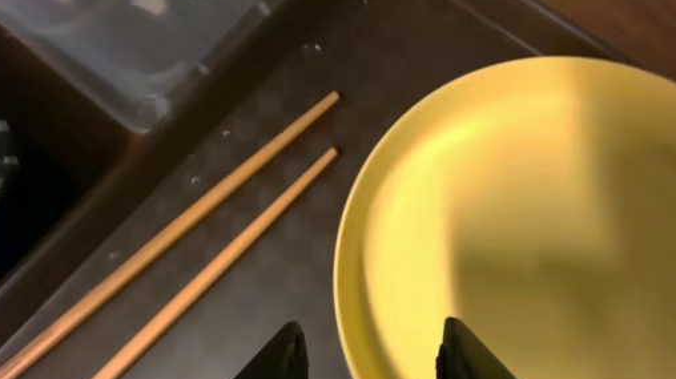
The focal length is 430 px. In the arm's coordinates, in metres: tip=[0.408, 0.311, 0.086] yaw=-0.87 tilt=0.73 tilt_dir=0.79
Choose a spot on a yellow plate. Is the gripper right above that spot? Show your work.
Yellow plate: at (582, 255)
Going straight down, the gripper lands at: (381, 345)
Gap right in the picture ≈ 0.086 m
Gap up in the picture ≈ 0.037 m
Picture right, in the arm's axes = (cos(yaw), sin(yaw)) = (cos(-0.87), sin(-0.87)) = (0.645, -0.764)
Picture up, in the arm's axes = (-sin(yaw), cos(yaw)) = (0.764, 0.645)
Move = gap right × picture right + gap up × picture up = 0.086 × (0.645, -0.764) + 0.037 × (0.764, 0.645) = (0.084, -0.042) m
Target = tip + move = (0.408, 0.311) + (0.084, -0.042) = (0.492, 0.269) m
Distance to move = √(0.084² + (-0.042)²) = 0.094 m
Lined up (within 0.02 m)? 0.094 ≥ 0.02, so no
